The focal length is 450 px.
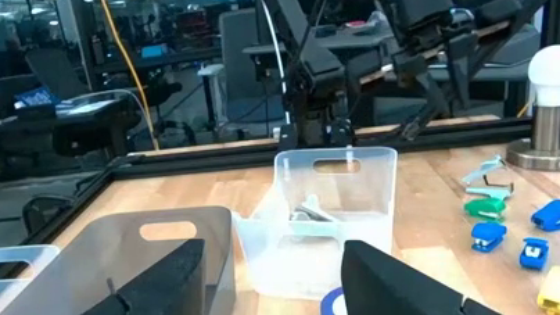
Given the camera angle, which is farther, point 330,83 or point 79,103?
point 79,103

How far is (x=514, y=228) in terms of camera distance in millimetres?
521

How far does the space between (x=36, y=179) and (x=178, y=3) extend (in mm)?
1823

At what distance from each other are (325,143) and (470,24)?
27.9 cm

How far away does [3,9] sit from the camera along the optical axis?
3381 mm

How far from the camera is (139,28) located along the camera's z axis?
3388mm

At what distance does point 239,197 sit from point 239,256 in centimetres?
18.8

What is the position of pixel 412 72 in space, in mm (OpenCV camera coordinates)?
(154, -99, 553)

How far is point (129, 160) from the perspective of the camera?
2.892ft

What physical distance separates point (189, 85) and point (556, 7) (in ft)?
9.62

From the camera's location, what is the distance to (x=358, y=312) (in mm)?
94

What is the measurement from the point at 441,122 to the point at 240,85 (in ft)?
4.88

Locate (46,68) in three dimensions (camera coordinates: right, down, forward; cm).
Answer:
(-126.3, -48.2, 232.3)

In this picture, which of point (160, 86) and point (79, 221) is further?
point (160, 86)

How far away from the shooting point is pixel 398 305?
7.7 centimetres

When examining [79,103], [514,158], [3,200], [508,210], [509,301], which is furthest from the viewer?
[3,200]

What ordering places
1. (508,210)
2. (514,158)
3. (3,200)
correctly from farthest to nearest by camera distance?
(3,200), (514,158), (508,210)

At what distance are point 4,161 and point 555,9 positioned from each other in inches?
152.41

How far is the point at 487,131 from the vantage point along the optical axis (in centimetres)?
82.1

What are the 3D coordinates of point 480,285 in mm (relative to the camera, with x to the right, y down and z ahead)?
(181, 117, 423)

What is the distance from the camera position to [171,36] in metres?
3.42

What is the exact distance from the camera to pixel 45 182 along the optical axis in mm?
3451

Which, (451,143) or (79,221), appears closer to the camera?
(79,221)
